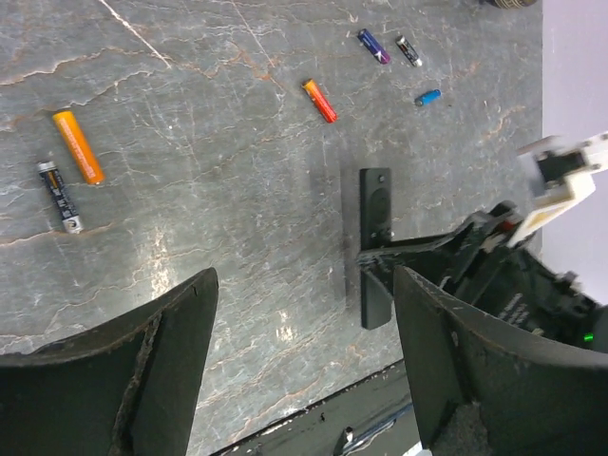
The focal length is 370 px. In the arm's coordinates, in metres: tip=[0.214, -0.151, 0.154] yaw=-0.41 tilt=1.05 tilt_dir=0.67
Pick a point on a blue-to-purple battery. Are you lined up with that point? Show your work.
Blue-to-purple battery: at (364, 35)
Spot straight below the gripper: (173, 257)
Gap right in the image ≈ 0.185 m
Gap up in the image ≈ 0.212 m
Image right, in the arm's axes = (cos(yaw), sin(yaw)) = (cos(-0.41), sin(-0.41)) = (0.917, -0.399)
Image up, in the arm's axes = (-sin(yaw), cos(yaw)) = (0.399, 0.917)
Move = gap right × image right + gap up × image up = 0.185 × (0.917, -0.399) + 0.212 × (0.399, 0.917) = (0.254, 0.121) m
New position = tip + move = (0.214, -0.151) + (0.254, 0.121) = (0.468, -0.030) m
Distance to move = √(0.254² + 0.121²) = 0.281 m
Lined up (within 0.02 m)? 0.281 ≥ 0.02, so no
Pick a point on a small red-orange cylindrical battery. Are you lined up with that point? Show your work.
Small red-orange cylindrical battery: at (64, 119)
Spot straight below the gripper: (173, 257)
Gap right in the image ≈ -0.066 m
Gap up in the image ≈ 0.082 m
Image right, in the arm's axes = (cos(yaw), sin(yaw)) = (cos(-0.41), sin(-0.41)) = (0.917, -0.399)
Image up, in the arm's axes = (-sin(yaw), cos(yaw)) = (0.399, 0.917)
Move = gap right × image right + gap up × image up = -0.066 × (0.917, -0.399) + 0.082 × (0.399, 0.917) = (-0.028, 0.102) m
New position = tip + move = (0.214, -0.151) + (-0.028, 0.102) = (0.186, -0.049) m
Distance to move = √((-0.028)² + 0.102²) = 0.106 m
Lined up (within 0.02 m)? 0.106 ≥ 0.02, so no
